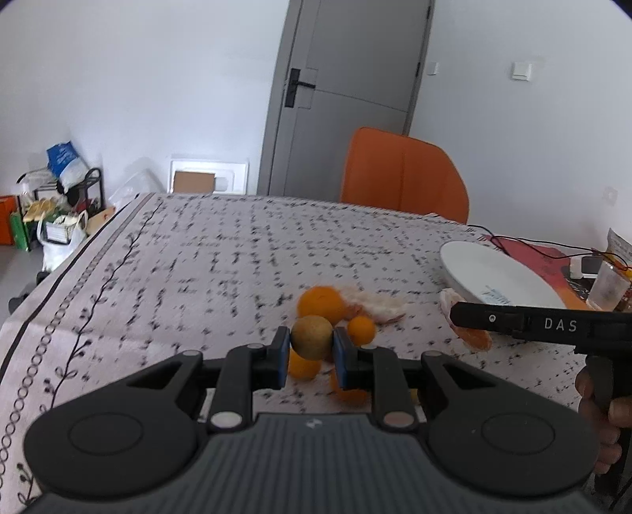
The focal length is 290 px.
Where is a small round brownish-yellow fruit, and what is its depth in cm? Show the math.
Location: (312, 332)
Endpoints: (310, 360), (312, 315)
Apparent size = √((312 − 310)² + (360 − 315)²) = 45 px
Physical size ≈ 2.2 cm
Distance = focal length × physical size ÷ apparent size = 290 × 2.2 ÷ 45 = 14.2 cm
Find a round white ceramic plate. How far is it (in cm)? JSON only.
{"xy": [479, 272], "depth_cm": 38.5}
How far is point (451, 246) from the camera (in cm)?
38.1
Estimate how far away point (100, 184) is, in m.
1.410
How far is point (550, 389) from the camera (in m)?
0.209
